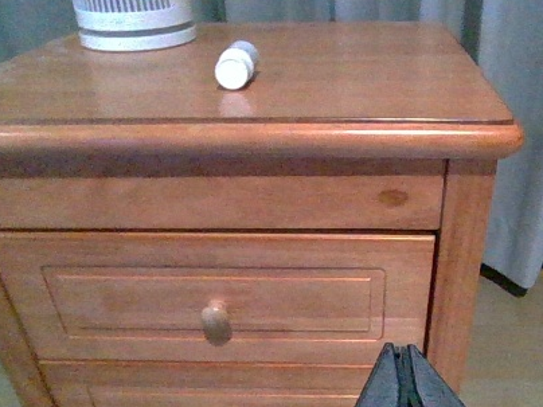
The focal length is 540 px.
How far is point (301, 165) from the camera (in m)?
0.409
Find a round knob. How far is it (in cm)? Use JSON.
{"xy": [215, 319], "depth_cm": 49.1}
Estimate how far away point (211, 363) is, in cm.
52.8
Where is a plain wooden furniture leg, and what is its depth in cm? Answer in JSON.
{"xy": [469, 180], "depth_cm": 41.5}
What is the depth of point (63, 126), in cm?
39.4
